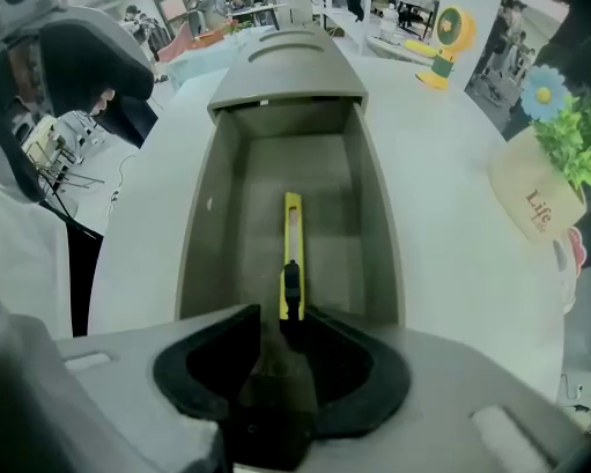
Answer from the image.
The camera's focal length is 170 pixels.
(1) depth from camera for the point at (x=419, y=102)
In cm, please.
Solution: Estimated at 19.0 cm.
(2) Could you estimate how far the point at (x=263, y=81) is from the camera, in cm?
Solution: 10.5 cm.
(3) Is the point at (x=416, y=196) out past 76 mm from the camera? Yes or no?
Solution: yes
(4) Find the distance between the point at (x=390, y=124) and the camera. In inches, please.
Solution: That's 6.8 in.
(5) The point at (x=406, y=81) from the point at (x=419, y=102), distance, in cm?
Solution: Around 7.1 cm.
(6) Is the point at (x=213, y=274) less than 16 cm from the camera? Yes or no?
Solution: yes
